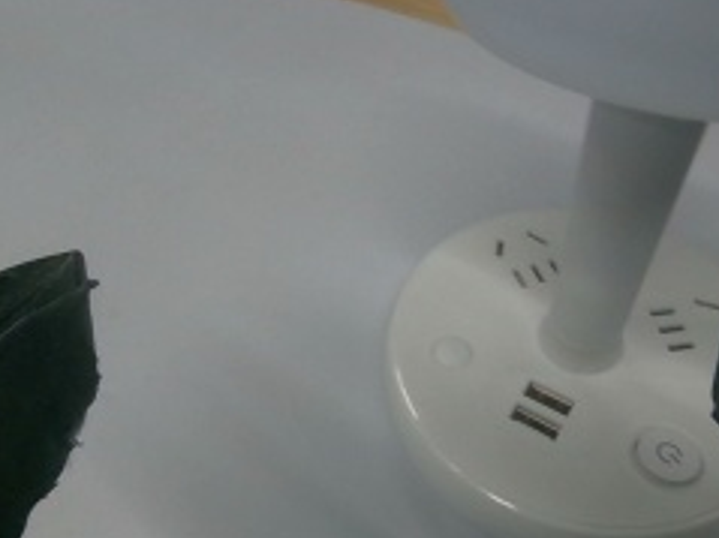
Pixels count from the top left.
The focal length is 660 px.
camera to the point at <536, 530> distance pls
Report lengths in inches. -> 6.7
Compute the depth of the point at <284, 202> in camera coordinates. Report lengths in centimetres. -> 29.2
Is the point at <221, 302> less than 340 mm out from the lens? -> yes
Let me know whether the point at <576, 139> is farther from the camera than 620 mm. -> no
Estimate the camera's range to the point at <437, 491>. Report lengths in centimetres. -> 18.6
